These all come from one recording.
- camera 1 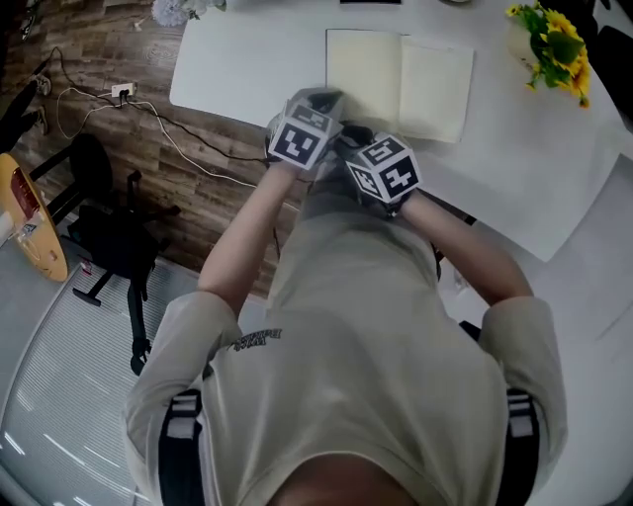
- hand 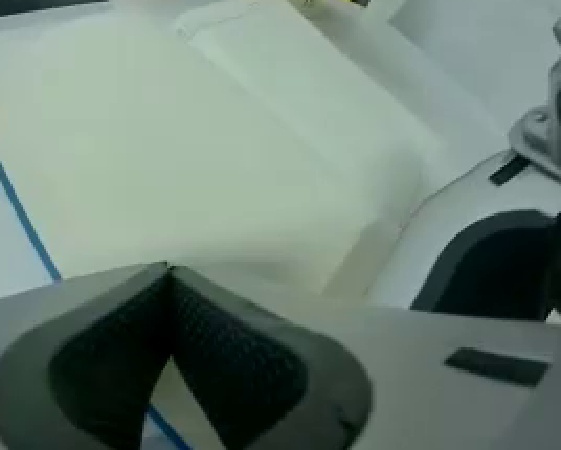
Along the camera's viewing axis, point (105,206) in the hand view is 11.3cm out.
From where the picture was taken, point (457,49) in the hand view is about 85.4cm away.
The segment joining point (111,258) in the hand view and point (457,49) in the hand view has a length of 108.7cm.
